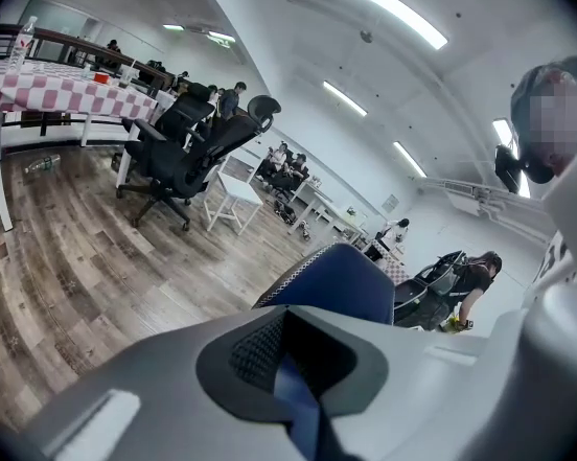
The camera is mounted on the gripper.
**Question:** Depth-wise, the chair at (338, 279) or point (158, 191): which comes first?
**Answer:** the chair at (338, 279)

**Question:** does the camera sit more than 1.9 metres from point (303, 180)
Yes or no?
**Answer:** yes

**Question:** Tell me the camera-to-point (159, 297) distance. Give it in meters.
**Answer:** approx. 0.66 metres

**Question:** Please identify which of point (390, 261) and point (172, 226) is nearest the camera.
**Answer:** point (172, 226)

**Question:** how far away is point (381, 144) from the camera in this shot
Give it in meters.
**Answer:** approx. 4.21 metres

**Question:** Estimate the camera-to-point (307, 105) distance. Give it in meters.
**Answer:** approx. 4.02 metres

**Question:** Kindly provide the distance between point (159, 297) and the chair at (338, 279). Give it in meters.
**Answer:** approx. 0.89 metres

